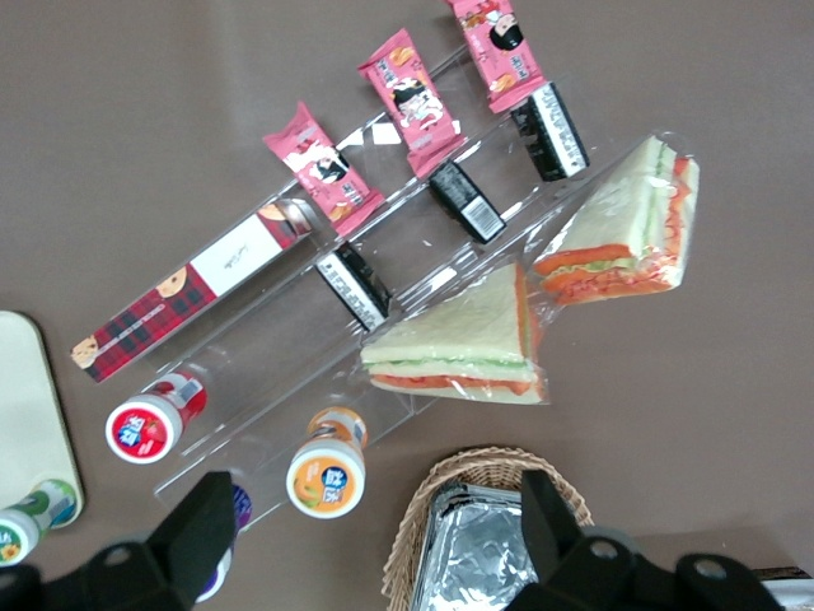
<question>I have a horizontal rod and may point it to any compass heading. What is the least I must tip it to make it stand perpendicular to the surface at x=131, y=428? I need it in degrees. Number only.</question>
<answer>89</answer>
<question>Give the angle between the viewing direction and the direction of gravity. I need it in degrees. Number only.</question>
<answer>10</answer>
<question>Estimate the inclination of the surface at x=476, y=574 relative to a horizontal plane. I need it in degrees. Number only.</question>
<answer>2</answer>
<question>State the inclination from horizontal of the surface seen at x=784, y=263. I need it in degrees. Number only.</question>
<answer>0</answer>
